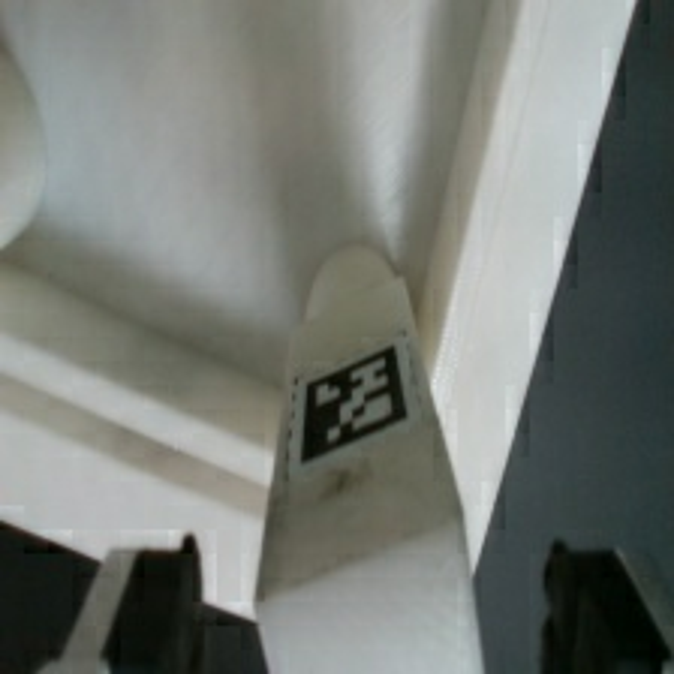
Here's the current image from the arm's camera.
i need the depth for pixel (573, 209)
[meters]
Maybe 0.123 meters.
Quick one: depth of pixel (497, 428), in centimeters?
Pixel (497, 428) sits about 13.5 centimeters away.
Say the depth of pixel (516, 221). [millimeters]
The depth is 124 millimeters.
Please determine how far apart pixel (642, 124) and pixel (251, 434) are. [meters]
0.133 meters
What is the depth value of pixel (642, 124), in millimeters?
Roughly 150 millimeters from the viewpoint.
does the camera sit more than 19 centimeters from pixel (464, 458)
No.
